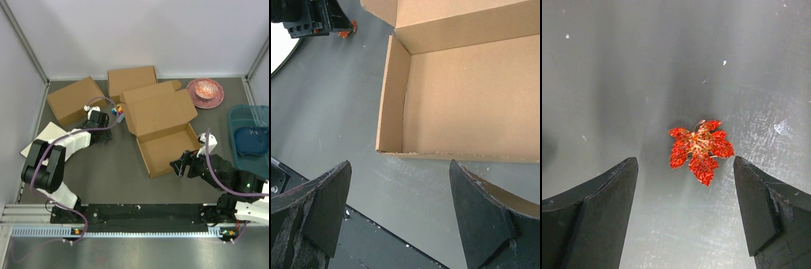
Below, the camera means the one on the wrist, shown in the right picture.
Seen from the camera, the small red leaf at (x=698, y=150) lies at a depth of 0.16 meters.
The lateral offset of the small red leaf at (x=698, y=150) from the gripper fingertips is 0.01 meters right.
